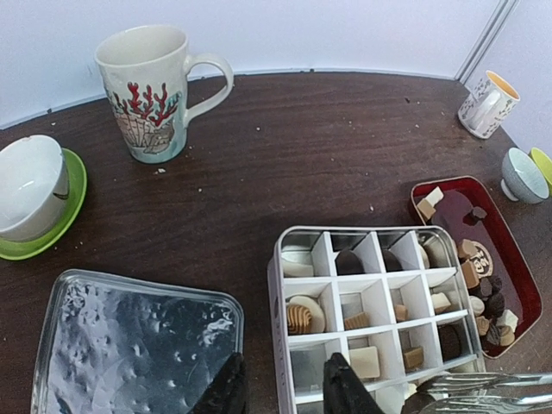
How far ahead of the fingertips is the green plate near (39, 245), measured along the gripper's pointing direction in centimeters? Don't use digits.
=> Twelve centimetres
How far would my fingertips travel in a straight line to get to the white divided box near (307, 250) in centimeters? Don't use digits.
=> Eighteen centimetres
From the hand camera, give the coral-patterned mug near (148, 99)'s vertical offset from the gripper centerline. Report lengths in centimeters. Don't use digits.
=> Up nine centimetres
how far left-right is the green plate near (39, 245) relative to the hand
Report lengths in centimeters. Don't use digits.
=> Left twenty-five centimetres
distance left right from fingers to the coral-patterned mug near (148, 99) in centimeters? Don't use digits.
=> Left thirteen centimetres
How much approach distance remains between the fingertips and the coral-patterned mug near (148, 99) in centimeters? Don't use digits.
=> Nineteen centimetres
